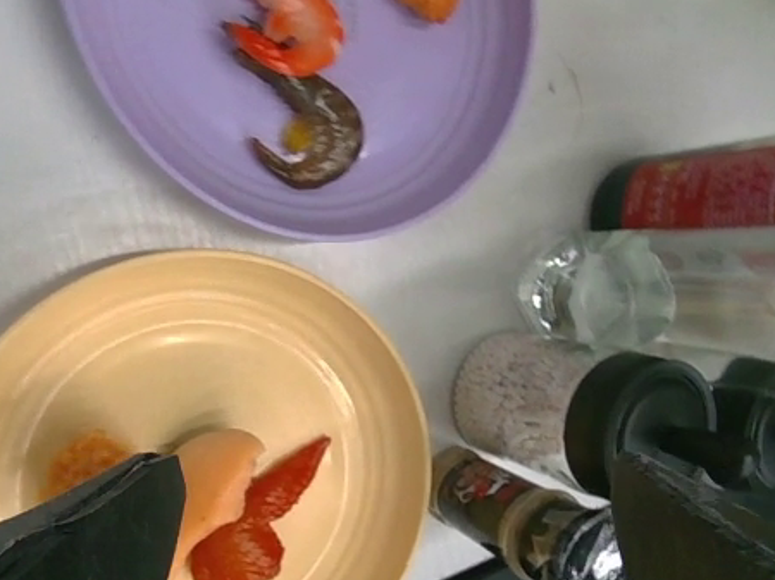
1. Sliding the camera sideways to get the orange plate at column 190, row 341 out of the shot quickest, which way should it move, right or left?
Right
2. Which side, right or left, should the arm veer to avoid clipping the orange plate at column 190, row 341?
Right
